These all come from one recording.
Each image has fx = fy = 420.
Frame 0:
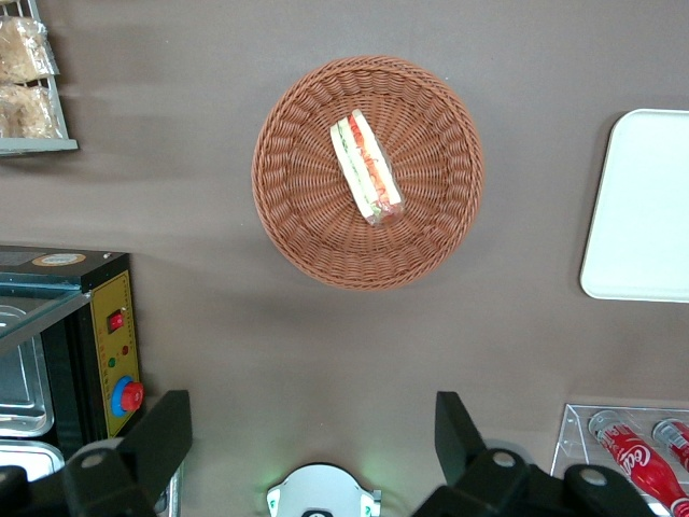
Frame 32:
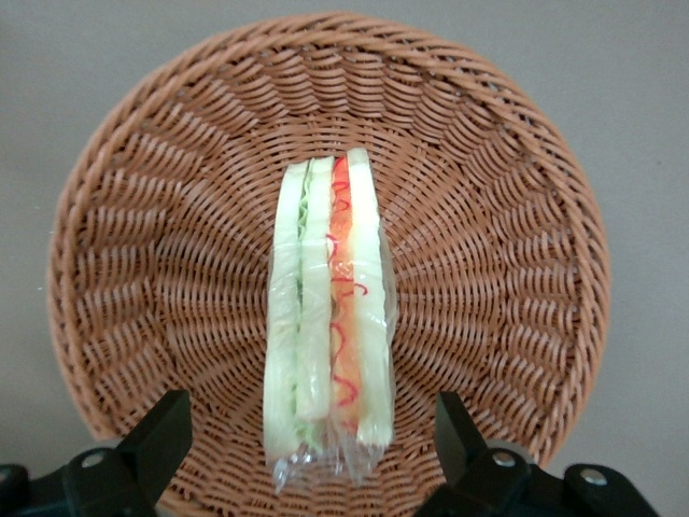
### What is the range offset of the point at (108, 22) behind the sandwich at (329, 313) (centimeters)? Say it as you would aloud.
nine centimetres

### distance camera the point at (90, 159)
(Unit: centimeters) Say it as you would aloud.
twenty-one centimetres

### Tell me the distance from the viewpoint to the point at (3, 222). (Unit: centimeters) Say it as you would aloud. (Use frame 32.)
twenty-seven centimetres

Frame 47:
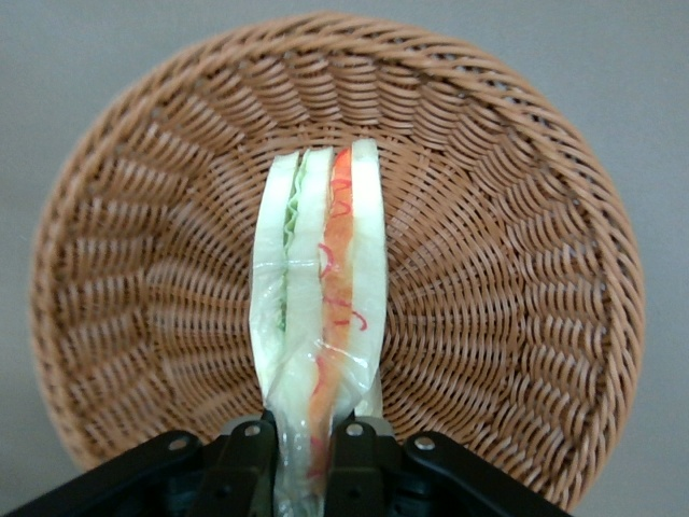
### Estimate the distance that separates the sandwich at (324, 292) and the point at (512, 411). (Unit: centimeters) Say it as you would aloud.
fifteen centimetres

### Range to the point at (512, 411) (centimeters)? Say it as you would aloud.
twenty-three centimetres

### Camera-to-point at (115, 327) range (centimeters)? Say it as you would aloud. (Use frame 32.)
twenty-four centimetres

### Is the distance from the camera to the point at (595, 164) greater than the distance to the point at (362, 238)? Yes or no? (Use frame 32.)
yes

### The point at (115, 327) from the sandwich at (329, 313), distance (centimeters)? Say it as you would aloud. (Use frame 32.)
fifteen centimetres

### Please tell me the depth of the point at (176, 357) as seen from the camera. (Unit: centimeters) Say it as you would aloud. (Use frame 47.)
twenty-five centimetres

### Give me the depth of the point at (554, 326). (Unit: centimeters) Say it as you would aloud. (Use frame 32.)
twenty-three centimetres

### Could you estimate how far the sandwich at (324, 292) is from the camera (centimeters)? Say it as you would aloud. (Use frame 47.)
fifteen centimetres

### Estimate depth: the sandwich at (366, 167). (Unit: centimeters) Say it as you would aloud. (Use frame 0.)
forty-eight centimetres

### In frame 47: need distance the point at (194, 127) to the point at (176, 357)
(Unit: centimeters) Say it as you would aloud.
thirteen centimetres

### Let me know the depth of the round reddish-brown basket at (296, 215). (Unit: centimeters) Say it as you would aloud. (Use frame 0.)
fifty-nine centimetres

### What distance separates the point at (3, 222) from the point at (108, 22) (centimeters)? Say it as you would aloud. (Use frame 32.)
fourteen centimetres

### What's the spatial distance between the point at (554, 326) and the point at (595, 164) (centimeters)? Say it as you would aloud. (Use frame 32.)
eleven centimetres

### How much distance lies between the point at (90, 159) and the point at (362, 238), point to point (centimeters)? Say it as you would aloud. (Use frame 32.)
fifteen centimetres

